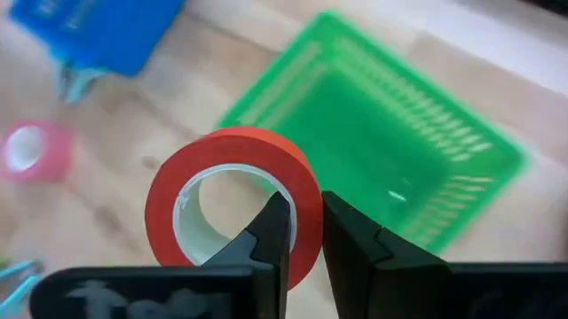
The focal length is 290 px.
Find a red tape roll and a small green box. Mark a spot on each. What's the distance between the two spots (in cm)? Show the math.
Red tape roll: pixel (249, 150), depth ≈ 9.1 cm
Small green box: pixel (405, 153), depth ≈ 22.3 cm
Gap across the image ≈ 10.5 cm
Depth gap = 22.3 − 9.1 = 13.2 cm
Straight-line distance = √(gap across the image² + depth gap²) = √(10.5² + 13.2²) = 16.9 cm
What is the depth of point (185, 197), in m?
0.095
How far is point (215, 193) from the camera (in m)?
0.256
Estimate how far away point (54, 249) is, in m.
0.284
